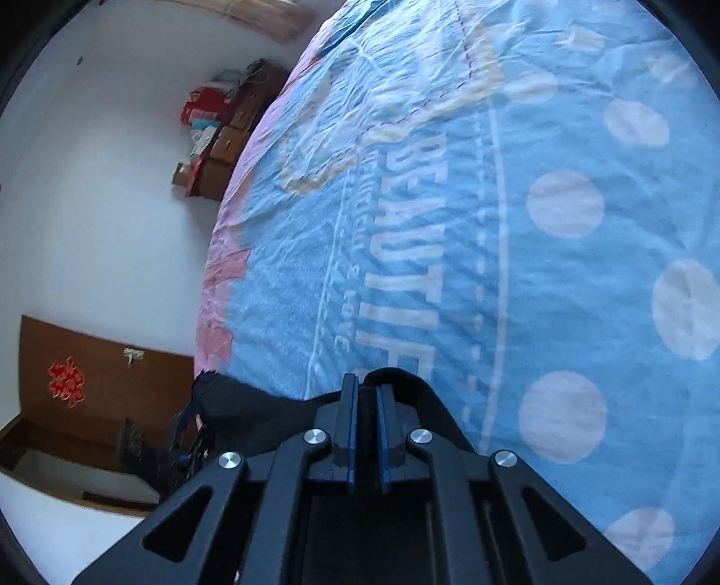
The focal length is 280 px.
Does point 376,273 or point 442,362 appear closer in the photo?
point 442,362

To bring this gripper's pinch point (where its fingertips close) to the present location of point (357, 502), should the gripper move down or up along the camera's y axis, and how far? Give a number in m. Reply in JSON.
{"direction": "down", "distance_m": 0.036}

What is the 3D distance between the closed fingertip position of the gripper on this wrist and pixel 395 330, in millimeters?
31

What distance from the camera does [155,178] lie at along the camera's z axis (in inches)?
60.71

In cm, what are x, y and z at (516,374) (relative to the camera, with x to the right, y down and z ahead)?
(5.3, 2.2, 8.3)

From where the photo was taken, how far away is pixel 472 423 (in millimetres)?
91

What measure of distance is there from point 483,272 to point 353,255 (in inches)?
3.47

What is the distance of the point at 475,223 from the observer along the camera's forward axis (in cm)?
10.7

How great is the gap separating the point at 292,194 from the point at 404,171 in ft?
0.566

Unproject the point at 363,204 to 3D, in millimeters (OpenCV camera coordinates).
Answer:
(1, -69, 171)

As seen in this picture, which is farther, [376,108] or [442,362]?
[376,108]

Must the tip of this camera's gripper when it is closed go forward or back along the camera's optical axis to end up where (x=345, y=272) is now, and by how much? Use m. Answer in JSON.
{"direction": "forward", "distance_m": 0.042}

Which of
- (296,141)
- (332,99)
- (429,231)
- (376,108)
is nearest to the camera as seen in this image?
(429,231)

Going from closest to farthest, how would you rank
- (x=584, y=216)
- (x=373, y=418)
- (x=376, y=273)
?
(x=584, y=216) < (x=373, y=418) < (x=376, y=273)

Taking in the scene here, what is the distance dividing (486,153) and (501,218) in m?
0.038

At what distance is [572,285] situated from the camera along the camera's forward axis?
0.236 feet

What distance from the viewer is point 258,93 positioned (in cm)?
151.5

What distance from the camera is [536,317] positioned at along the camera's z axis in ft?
0.266

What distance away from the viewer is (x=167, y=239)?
166.9 centimetres

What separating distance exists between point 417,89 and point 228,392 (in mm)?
314

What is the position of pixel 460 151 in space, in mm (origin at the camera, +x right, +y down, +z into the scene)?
(50, -80, 117)

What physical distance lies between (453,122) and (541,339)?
12.3 cm

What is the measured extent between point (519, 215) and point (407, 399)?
87mm

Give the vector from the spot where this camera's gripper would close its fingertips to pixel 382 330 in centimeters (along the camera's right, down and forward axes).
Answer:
(0.9, -2.6, 0.7)

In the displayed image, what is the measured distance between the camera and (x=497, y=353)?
0.090 m

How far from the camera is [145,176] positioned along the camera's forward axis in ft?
4.858

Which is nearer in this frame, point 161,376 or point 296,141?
point 296,141
